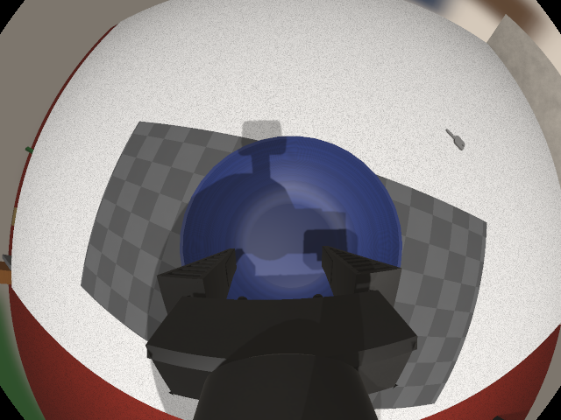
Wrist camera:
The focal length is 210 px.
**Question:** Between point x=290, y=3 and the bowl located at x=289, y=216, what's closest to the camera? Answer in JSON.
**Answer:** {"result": "bowl located at x=289, y=216"}

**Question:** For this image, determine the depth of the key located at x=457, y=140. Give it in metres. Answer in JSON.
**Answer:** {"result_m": 0.204}

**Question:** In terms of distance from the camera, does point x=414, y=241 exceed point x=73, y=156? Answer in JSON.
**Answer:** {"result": false}

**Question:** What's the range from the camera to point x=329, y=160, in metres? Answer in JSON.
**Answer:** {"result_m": 0.172}

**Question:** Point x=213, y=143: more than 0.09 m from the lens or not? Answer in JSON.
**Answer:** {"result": true}

